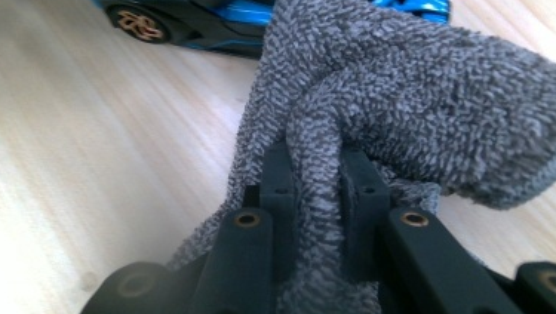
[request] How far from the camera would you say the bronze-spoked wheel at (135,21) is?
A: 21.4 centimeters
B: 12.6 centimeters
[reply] B
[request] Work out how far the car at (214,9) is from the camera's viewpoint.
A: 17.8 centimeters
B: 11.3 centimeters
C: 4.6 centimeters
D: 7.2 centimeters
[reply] B
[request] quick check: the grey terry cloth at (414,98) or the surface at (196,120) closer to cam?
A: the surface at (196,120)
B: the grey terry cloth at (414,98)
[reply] B
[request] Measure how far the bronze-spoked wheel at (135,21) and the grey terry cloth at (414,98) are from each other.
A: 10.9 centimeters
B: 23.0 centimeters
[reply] A
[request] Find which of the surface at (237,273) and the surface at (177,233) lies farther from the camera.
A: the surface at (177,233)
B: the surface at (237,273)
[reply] A
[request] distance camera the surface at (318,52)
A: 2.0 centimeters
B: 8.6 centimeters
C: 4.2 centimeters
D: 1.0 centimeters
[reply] B
